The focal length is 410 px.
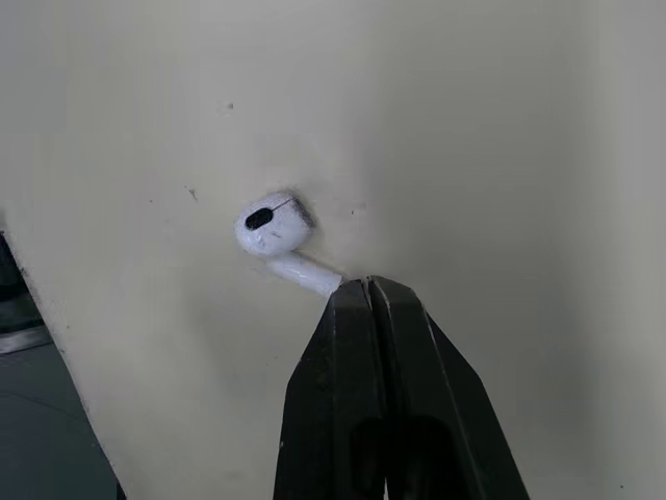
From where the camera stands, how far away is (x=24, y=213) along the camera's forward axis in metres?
0.10

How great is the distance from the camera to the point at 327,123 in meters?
0.10

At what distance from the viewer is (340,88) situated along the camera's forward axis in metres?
0.10

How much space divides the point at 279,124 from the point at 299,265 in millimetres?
34

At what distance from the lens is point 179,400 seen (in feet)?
0.37

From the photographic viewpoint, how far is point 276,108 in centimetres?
9.6

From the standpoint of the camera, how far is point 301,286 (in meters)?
0.10

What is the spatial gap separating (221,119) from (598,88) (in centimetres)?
8.8

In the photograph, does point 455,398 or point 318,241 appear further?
point 318,241

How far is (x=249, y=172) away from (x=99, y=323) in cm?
6.1

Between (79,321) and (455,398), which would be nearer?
(455,398)

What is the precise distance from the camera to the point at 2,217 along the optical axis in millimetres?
102

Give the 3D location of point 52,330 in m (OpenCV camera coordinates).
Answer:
(-0.081, 0.023, 0.115)

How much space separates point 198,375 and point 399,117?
8.6 cm

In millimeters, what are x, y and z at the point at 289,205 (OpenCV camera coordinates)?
(-11, -11, 98)

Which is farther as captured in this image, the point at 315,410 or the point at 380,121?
the point at 380,121

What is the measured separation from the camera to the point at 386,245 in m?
0.10

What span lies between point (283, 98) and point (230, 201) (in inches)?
1.10

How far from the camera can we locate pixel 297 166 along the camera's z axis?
98 millimetres

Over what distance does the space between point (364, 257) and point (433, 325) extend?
3.3 centimetres

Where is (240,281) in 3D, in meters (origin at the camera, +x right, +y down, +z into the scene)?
(-0.024, 0.008, 0.105)
